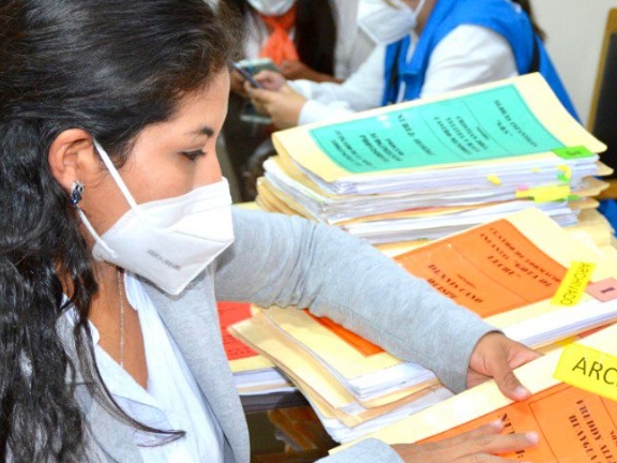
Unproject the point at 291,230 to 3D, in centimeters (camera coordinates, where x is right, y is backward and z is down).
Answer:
(-2, -134, 0)

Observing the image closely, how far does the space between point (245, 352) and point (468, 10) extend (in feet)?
3.85

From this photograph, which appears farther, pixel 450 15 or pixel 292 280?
pixel 450 15

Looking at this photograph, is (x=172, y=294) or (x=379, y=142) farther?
(x=379, y=142)

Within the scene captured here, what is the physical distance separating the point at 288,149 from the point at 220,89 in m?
0.57

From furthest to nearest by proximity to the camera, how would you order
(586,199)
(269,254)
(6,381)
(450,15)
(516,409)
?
(450,15) > (586,199) > (269,254) > (516,409) > (6,381)

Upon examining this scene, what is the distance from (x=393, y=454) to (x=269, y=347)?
1.09 feet

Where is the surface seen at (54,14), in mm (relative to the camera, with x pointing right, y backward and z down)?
(-217, -932, -185)

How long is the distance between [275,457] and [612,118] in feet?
5.11

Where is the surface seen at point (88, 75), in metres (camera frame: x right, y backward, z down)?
(-0.19, -0.93, -0.13)

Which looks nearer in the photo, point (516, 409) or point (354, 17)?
point (516, 409)

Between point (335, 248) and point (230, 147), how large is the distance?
1.08 metres

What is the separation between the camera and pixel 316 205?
4.91ft

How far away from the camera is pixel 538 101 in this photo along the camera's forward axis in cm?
166

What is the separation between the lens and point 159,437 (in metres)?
1.03

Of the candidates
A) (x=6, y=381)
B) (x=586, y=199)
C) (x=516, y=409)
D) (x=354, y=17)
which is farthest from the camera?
(x=354, y=17)

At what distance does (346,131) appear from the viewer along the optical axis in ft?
5.37

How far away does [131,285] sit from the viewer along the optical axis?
115 centimetres

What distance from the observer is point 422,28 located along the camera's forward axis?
7.92 feet

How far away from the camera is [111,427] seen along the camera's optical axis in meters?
0.95

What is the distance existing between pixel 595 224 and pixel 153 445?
773mm

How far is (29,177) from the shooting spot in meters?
0.94

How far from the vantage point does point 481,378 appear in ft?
3.79
